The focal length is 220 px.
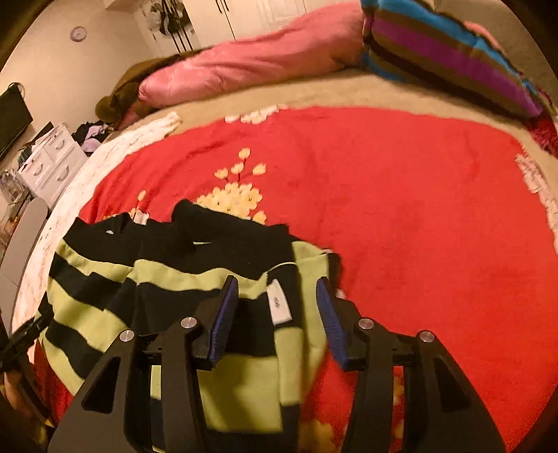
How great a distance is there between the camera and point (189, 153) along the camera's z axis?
30.6 cm

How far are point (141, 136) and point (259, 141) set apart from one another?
19.76 inches

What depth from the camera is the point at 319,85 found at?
0.430 meters

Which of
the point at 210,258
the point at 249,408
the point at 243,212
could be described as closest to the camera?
the point at 249,408

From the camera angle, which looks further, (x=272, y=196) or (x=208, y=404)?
(x=272, y=196)

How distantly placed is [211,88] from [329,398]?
721 mm

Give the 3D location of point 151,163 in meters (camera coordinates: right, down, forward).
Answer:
(-0.229, -0.119, 0.328)

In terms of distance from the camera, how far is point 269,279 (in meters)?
0.136

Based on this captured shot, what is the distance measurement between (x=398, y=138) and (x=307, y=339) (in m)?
0.252

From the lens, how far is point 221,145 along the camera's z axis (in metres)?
0.297

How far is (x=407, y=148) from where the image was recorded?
0.690ft

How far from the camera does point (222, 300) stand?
0.094 meters

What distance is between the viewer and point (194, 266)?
0.154 m

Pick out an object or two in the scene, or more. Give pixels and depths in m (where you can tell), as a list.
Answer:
- striped pillow [453, 59]
- white label [279, 306]: 0.122 m

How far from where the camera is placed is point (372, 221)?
169 mm

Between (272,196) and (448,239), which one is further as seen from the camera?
(272,196)

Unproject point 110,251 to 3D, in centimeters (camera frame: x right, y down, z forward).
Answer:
(-20.1, 2.7, 19.9)

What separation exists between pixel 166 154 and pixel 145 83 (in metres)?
0.692
